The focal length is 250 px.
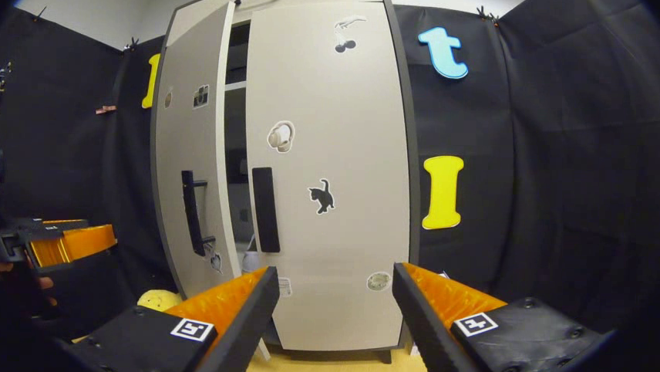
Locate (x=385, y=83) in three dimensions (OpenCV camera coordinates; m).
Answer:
(0.090, -0.185, 0.359)

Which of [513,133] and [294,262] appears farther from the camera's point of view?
[513,133]

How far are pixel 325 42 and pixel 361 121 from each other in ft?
0.57

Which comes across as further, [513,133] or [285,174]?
[513,133]

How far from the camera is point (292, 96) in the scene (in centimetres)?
37.4

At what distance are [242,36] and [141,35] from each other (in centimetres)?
120.8

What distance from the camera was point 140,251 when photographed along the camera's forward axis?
909mm

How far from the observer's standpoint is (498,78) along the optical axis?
0.81 meters

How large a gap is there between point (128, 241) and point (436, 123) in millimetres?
1525

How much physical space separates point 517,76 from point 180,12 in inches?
49.50

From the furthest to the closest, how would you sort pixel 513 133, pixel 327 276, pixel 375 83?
pixel 513 133
pixel 327 276
pixel 375 83

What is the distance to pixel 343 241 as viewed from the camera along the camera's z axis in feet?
1.31

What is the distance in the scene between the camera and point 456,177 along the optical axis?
0.88 m

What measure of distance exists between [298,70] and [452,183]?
30.56 inches

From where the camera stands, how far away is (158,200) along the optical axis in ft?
1.45

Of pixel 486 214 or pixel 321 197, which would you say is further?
pixel 486 214

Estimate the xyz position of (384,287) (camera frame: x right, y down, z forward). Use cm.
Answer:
(9.7, 21.2, 40.8)

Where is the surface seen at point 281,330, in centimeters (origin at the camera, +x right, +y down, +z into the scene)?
(-10.5, 36.9, 45.3)

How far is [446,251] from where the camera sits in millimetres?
923

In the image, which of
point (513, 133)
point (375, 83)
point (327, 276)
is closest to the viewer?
point (375, 83)

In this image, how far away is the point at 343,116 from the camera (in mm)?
372

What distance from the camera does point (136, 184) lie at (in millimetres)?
925

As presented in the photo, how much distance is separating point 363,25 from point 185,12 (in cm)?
44.6
